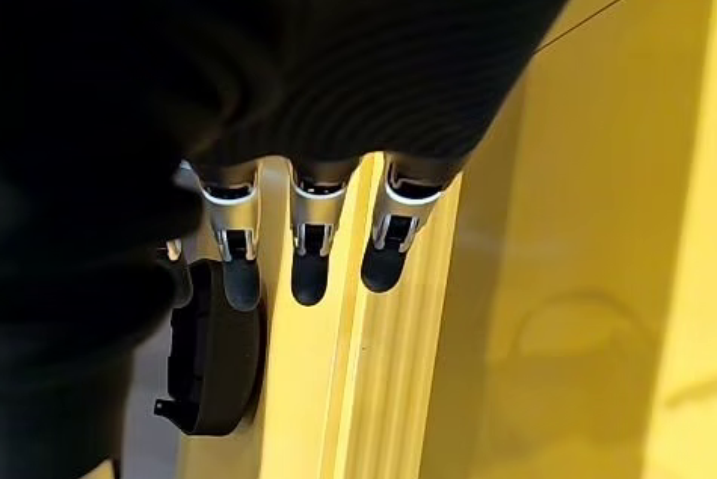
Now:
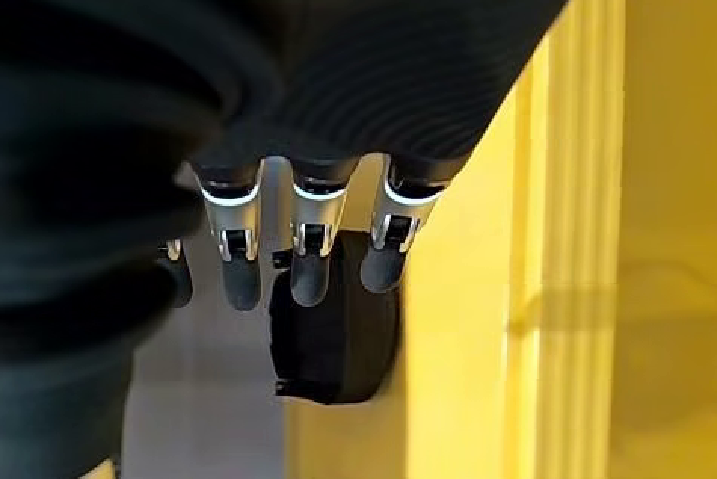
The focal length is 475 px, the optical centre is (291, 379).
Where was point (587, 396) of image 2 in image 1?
[374, 478]
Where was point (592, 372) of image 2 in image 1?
[380, 455]
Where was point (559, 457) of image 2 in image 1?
out of view
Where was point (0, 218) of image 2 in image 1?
on the gripper
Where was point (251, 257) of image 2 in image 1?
on the gripper
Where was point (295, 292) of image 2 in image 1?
on the gripper
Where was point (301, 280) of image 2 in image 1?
on the gripper
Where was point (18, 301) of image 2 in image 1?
on the gripper
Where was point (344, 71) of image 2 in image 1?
on the gripper
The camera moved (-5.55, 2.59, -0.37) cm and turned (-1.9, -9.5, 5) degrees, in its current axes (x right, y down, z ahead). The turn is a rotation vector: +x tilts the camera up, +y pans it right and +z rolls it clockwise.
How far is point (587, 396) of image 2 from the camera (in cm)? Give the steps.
Match in image 1: (374, 478)
Lens distortion: small
Without the rotation = (374, 478) rotated by (1.9, 9.5, -5) degrees = (466, 454)
Shift in x = 466 - 587 = -121 px
Pixels from centre = 466 - 291 = 175 px
Depth = (focal length * move right - pixels from centre * move ahead) / shift = (475 * (-5.55) - 175 * (-0.37)) / (-121) = (-2636.25 - (-64.75)) / (-121) = -2571.5 / (-121) = 21.3 cm
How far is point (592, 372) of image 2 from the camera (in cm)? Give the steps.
Match in image 1: (380, 455)
Lens distortion: small
Without the rotation = (380, 455) rotated by (1.9, 9.5, -5) degrees = (470, 430)
Shift in x = 470 - 592 = -122 px
Pixels from centre = 470 - 291 = 179 px
Depth = (focal length * move right - pixels from centre * move ahead) / shift = (475 * (-5.55) - 179 * (-0.37)) / (-122) = (-2636.25 - (-66.23)) / (-122) = -2570.02 / (-122) = 21.1 cm
